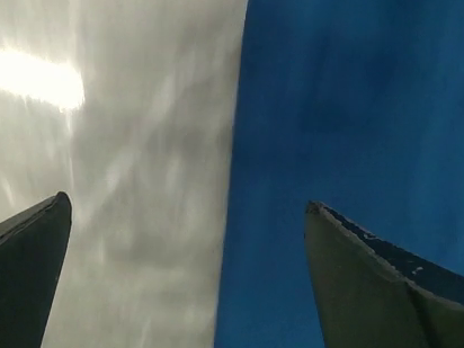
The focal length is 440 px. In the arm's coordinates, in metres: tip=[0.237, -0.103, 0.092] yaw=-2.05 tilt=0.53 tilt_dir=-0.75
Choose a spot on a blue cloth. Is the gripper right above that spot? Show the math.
Blue cloth: at (401, 90)
Where the gripper would land: (168, 131)
Gap right in the picture: about 0.120 m
Gap up in the picture: about 0.021 m
Picture right, in the arm's axes = (cos(yaw), sin(yaw)) = (cos(-2.05), sin(-2.05)) = (-0.461, -0.887)
Picture up, in the arm's axes = (-sin(yaw), cos(yaw)) = (0.887, -0.461)
Move = gap right * picture right + gap up * picture up = 0.120 * (-0.461, -0.887) + 0.021 * (0.887, -0.461) = (-0.037, -0.116) m
New position = tip + move = (0.237, -0.103) + (-0.037, -0.116) = (0.200, -0.219) m
Distance to move = sqrt((-0.037)^2 + (-0.116)^2) = 0.122 m
Lined up (within 0.02 m)? 0.122 >= 0.02, so no
